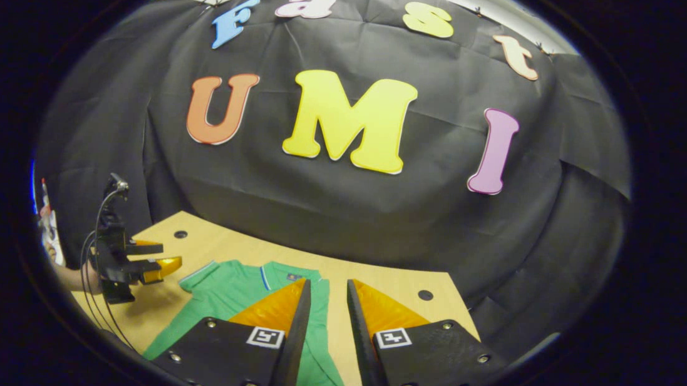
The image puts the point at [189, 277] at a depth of 35.4 cm.
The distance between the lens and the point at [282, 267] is 53.0 cm.
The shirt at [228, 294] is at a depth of 36.3 cm.
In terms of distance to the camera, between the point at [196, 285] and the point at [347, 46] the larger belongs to the point at [347, 46].
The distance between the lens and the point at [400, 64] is 46.5 cm.
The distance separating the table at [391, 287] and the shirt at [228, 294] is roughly 45.6 cm.
